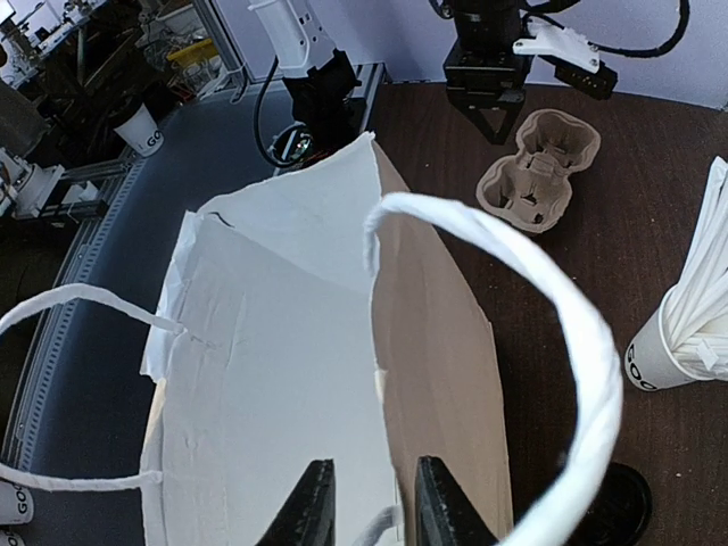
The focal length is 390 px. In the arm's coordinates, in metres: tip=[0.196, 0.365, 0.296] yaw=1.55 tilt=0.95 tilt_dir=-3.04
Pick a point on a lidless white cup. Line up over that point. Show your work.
Lidless white cup: at (653, 369)
Going straight down, the gripper lands at: (427, 473)
Gap right in the image ~ 0.214 m
Gap up in the image ~ 0.059 m
Image right, in the arm's axes = (cos(yaw), sin(yaw)) = (cos(1.55), sin(1.55)) = (0.021, 1.000)
Image up, in the arm's axes = (-sin(yaw), cos(yaw)) = (-1.000, 0.021)
Move = gap right * image right + gap up * image up = 0.214 * (0.021, 1.000) + 0.059 * (-1.000, 0.021) = (-0.055, 0.215) m
Goal = tip + move = (0.196, 0.365) + (-0.055, 0.215) = (0.141, 0.580) m
Length of the move = sqrt((-0.055)**2 + 0.215**2) = 0.222 m
Lined up to begin with (within 0.02 m)? 0.222 >= 0.02, so no
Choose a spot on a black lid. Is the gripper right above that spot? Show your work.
Black lid: at (615, 520)
Going straight down, the gripper lands at: (427, 473)
Gap right in the image ~ 0.178 m
Gap up in the image ~ -0.072 m
Image right, in the arm's axes = (cos(yaw), sin(yaw)) = (cos(1.55), sin(1.55)) = (0.021, 1.000)
Image up, in the arm's axes = (-sin(yaw), cos(yaw)) = (-1.000, 0.021)
Move = gap right * image right + gap up * image up = 0.178 * (0.021, 1.000) + (-0.072) * (-1.000, 0.021) = (0.076, 0.176) m
Goal = tip + move = (0.196, 0.365) + (0.076, 0.176) = (0.272, 0.541) m
Length of the move = sqrt(0.076**2 + 0.176**2) = 0.192 m
Lined up (within 0.02 m)? 0.192 >= 0.02, so no
